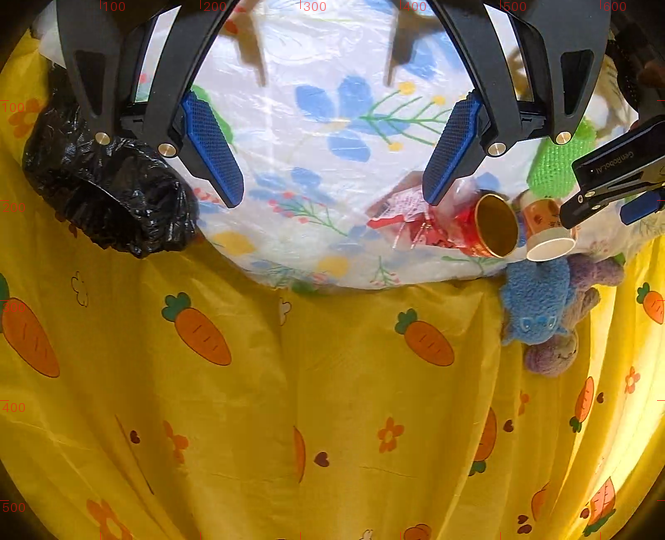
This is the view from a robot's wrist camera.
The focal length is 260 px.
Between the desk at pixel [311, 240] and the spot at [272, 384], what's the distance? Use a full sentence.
The 3D distance between the desk at pixel [311, 240] and the spot at [272, 384] comes to 307 mm.
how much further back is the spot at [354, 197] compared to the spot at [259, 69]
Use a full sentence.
How much farther the spot at [354, 197] is than the spot at [259, 69] from the camera: 164 mm.
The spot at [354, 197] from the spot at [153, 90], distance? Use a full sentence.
The spot at [354, 197] and the spot at [153, 90] are 280 mm apart.
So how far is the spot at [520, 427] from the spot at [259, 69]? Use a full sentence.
distance from the spot at [520, 427] to the spot at [259, 69] is roughly 896 mm
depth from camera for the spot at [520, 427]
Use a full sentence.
The z-distance from the camera to the spot at [520, 427] is 473 mm.
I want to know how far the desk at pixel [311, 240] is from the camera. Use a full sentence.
The depth of the desk at pixel [311, 240] is 401 mm.
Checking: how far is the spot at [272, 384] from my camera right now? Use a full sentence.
The camera is separated from the spot at [272, 384] by 479 mm.
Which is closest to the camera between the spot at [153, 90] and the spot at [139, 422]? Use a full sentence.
Between the spot at [139, 422] and the spot at [153, 90], the nearer to the camera turns out to be the spot at [153, 90].
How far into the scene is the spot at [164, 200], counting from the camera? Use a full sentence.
From the look of it, the spot at [164, 200] is 254 mm from the camera.
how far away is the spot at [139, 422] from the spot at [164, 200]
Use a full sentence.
Measured in 3D, the distance from the spot at [164, 200] to the spot at [139, 422] is 454 mm.
